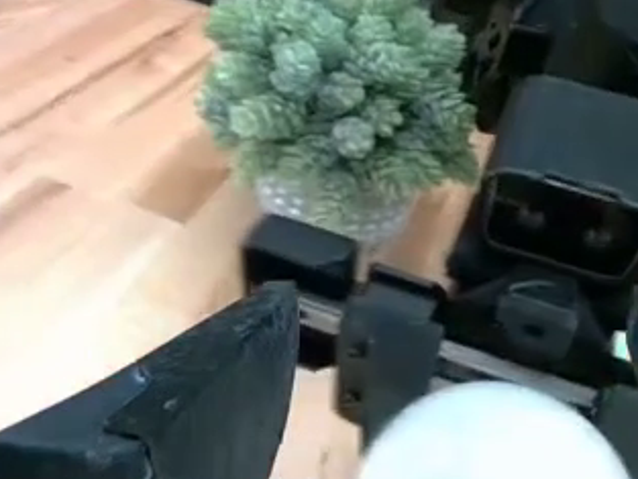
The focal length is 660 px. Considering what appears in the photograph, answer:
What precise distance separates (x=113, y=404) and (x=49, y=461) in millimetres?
21

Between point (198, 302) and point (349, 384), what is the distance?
0.133 meters

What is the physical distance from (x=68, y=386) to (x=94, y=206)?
0.111 metres

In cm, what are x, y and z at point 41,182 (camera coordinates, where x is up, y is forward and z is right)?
(3.1, 36.4, -14.6)

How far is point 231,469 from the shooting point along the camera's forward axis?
8.0 centimetres

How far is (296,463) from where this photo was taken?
268mm

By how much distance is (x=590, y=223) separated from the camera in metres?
0.172

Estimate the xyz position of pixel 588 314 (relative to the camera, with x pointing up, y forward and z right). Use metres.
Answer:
(-0.023, 0.191, 0.080)

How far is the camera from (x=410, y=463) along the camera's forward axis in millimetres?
132

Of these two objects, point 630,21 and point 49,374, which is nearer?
point 630,21

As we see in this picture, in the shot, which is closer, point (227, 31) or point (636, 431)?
point (636, 431)

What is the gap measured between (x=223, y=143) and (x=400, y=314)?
177 millimetres

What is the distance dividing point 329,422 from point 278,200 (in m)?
0.114

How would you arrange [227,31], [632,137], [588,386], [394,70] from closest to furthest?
[632,137] → [588,386] → [394,70] → [227,31]

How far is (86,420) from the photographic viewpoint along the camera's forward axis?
65 millimetres

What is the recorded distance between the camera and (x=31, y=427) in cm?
6.6

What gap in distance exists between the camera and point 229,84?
0.993ft

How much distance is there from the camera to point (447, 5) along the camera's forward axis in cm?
48.3

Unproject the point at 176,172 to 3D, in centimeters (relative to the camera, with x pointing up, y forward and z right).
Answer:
(4.0, 39.1, -8.1)

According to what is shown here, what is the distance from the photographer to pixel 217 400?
75 mm

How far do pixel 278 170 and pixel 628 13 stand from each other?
0.168m

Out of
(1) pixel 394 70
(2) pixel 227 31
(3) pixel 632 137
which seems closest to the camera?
(3) pixel 632 137

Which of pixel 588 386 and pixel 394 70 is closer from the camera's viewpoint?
pixel 588 386
